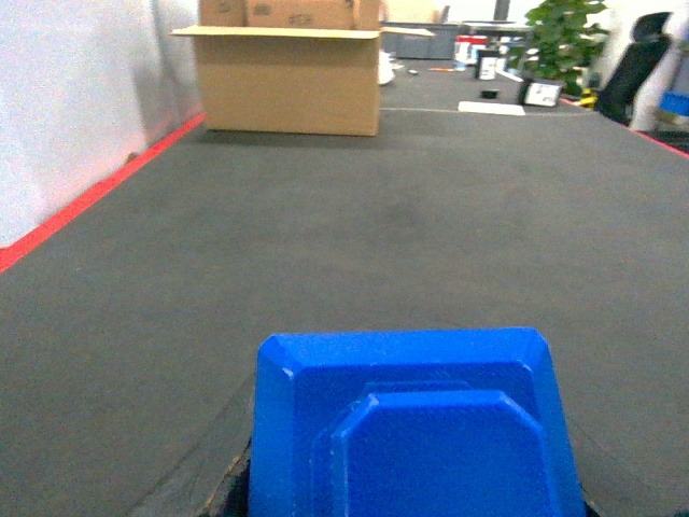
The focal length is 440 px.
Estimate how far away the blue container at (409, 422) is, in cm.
6.6
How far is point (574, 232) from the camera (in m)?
0.704
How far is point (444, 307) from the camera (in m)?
0.518
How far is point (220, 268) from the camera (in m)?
0.582
